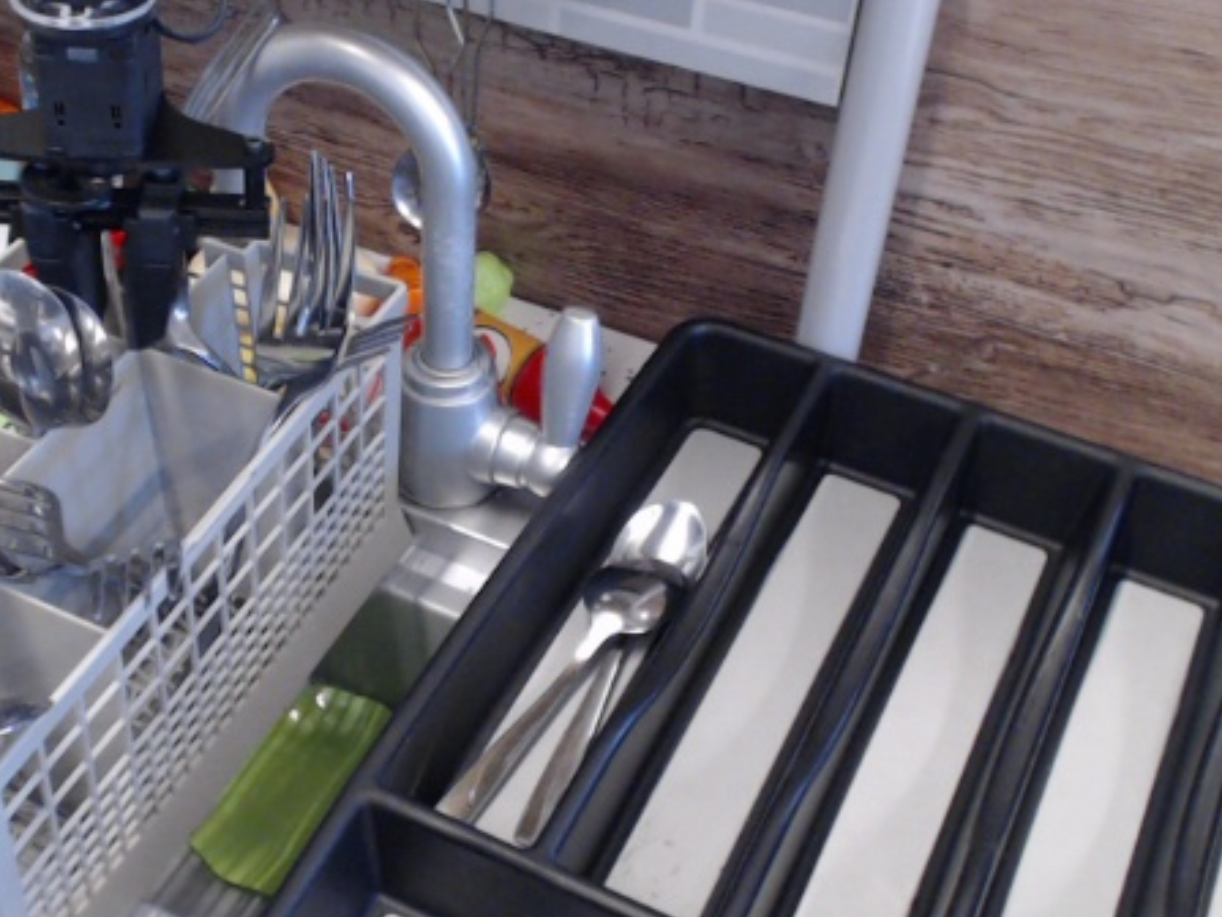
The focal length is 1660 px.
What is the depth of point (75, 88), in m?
0.48
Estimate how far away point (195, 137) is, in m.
0.50
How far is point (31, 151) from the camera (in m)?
0.49
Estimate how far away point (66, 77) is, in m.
0.47
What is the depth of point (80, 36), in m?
0.46
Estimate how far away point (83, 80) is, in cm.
47.4
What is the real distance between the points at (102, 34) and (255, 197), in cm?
7.2
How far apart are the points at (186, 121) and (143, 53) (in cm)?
2.9
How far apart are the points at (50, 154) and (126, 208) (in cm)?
3.0
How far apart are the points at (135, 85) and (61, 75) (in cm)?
2.1
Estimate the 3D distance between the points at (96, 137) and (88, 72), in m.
0.02
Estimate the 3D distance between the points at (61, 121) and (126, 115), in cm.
1.9
